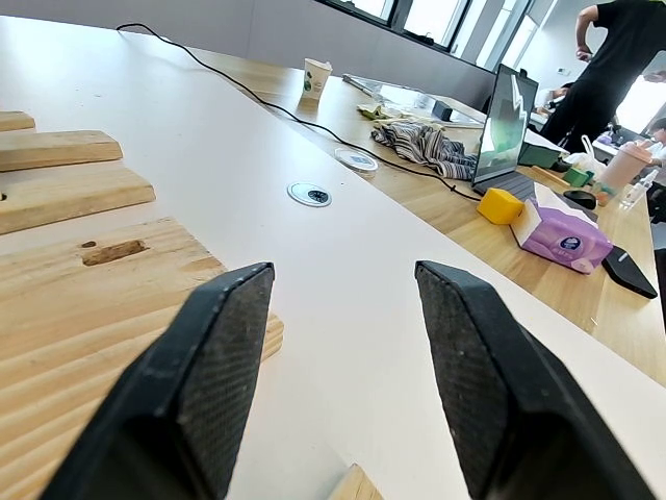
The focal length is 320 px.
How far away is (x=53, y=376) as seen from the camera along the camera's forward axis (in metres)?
0.15

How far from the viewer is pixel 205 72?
2.403ft

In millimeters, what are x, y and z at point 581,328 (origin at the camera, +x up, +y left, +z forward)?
(-90, -311, 409)

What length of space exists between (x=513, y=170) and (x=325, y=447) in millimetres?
922

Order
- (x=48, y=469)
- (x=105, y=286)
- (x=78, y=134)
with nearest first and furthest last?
(x=48, y=469)
(x=105, y=286)
(x=78, y=134)

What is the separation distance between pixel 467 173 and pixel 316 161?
0.40 m

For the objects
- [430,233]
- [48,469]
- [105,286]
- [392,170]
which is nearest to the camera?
[48,469]

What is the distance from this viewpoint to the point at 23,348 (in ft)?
0.50

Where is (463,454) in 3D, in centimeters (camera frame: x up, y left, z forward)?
(-4.2, -2.7, 6.9)

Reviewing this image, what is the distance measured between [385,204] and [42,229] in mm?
392

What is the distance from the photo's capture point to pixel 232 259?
0.960 feet

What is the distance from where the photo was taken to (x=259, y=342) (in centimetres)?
9.2

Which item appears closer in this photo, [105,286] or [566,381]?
[566,381]

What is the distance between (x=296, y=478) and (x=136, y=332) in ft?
0.39

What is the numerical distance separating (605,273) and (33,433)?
74.8cm

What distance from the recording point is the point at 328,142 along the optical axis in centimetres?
66.3

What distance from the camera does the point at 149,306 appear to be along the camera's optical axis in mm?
193

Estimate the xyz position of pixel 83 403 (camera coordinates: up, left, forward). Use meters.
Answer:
(-0.066, 0.118, 0.145)

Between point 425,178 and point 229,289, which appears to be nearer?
point 229,289

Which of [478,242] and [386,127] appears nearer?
[478,242]

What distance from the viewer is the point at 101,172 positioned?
32.3 centimetres

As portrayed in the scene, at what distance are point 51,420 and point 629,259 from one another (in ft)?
2.83

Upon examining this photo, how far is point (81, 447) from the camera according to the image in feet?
0.15
